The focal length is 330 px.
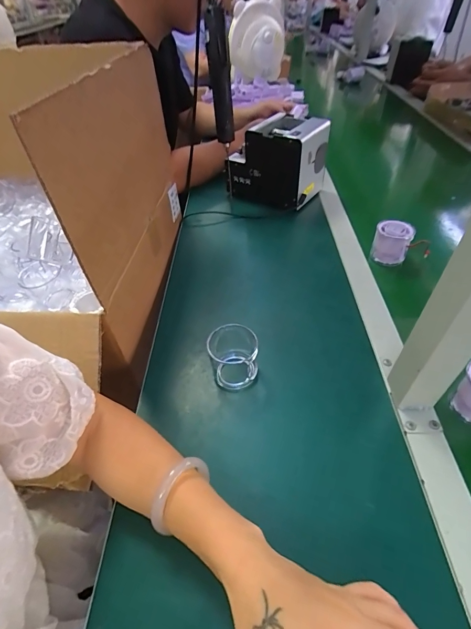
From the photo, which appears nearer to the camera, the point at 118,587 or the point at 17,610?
the point at 17,610

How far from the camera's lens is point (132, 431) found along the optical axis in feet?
1.05

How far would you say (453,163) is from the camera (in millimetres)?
1040

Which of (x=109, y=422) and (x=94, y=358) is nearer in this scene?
(x=109, y=422)

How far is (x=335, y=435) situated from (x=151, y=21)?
0.95 metres

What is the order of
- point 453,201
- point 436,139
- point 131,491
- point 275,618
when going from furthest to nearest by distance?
point 453,201
point 436,139
point 131,491
point 275,618

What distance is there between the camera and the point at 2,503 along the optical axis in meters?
0.22

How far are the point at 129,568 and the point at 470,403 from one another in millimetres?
373

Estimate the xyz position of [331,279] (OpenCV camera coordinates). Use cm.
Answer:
(15.5, -5.7, 53.8)

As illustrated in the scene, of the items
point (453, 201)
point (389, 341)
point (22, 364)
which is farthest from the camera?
point (453, 201)

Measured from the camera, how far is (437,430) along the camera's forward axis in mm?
352

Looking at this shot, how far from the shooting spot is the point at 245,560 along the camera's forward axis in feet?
0.77

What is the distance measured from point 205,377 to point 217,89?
0.52m

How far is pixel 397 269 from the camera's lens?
564 mm

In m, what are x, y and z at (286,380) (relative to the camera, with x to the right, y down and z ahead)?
(0.065, 0.085, 0.426)

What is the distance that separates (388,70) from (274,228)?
1383 mm

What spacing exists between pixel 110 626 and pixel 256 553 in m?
0.14

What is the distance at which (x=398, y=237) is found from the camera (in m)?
0.53

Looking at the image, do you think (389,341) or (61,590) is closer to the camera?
(61,590)

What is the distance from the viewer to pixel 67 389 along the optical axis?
0.29 m

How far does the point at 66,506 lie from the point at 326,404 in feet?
1.10

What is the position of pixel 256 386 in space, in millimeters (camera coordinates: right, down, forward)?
(26, 88, 406)

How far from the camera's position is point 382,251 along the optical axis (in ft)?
1.85
